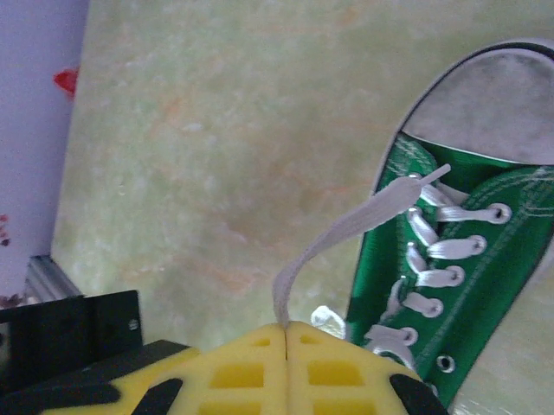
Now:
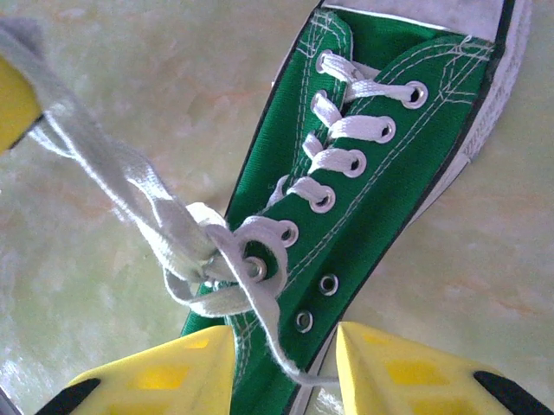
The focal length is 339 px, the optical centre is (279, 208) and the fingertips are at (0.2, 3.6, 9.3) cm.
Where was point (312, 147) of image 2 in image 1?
[416, 262]
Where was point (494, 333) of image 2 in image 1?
out of view
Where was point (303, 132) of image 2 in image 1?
[404, 237]
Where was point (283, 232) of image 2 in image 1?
[404, 336]
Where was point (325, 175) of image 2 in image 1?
[431, 290]
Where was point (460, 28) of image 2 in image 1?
[532, 160]
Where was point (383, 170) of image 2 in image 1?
[479, 274]
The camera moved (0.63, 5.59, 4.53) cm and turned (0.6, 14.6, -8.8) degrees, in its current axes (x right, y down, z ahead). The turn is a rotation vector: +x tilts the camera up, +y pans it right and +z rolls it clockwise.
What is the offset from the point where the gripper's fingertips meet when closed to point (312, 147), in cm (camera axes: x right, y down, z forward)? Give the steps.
Match in image 1: (416, 262)
Lens distortion: small
With the camera's turn undone = (416, 262) rotated by (-0.6, -14.6, 8.8) degrees = (314, 275)
Parallax in y = 275 − 147 = 128 px
Pixels from centre = 275 − 208 = 67 px
Depth = (focal length × move down − pixels from centre × move ahead) ÷ parallax = (339 × 5.59 − 67 × 4.53) ÷ 128 = (1895.01 − 303.51) ÷ 128 = 1591.5 ÷ 128 = 12.4 cm
Right of the camera = (x − centre x) × depth ÷ focal length = (312 − 279) × 12.4 ÷ 339 = 1.2 cm
Down from the camera = (y − centre y) × depth ÷ focal length = (147 − 208) × 12.4 ÷ 339 = -2.2 cm
Offset = (right, down, depth) − fingertips = (1.2, -2.2, 12.4) − (0.2, 3.6, 9.3) = (1.0, -5.8, 3.1) cm
Would closing now pinch that exact spot? no
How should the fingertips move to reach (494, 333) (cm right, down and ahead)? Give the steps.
Match in image 1: out of view, so can't triangulate
Depth ≈ 13.4 cm
Right of the camera ≈ 8.7 cm
Down from the camera ≈ 5.0 cm
Offset = (right, down, depth) − fingertips = (8.7, 5.0, 13.4) − (0.2, 3.6, 9.3) = (8.5, 1.4, 4.1) cm
Would closing now pinch that exact spot? no
